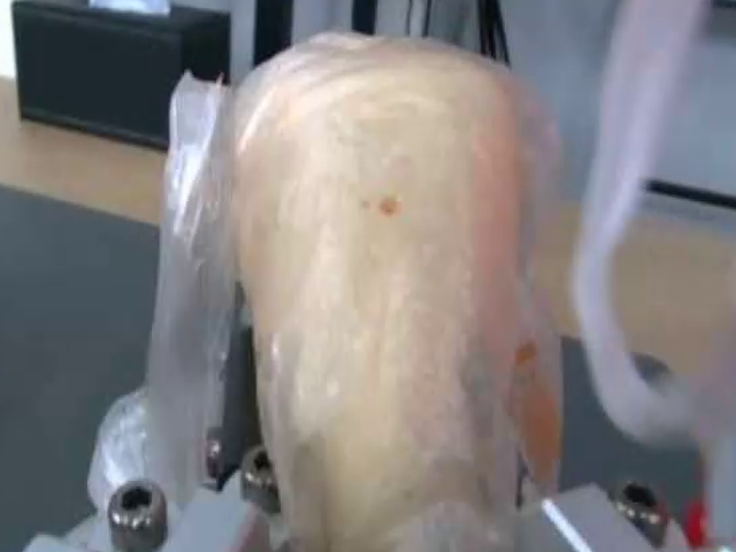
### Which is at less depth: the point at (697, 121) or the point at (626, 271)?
The nearer one is the point at (626, 271).

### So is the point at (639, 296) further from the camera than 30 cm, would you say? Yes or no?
Yes

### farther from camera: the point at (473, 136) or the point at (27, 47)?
The point at (27, 47).

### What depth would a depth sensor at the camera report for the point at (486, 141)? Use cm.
10.9 cm.

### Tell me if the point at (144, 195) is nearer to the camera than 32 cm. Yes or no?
No

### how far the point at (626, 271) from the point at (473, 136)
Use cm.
48.9 cm or so.

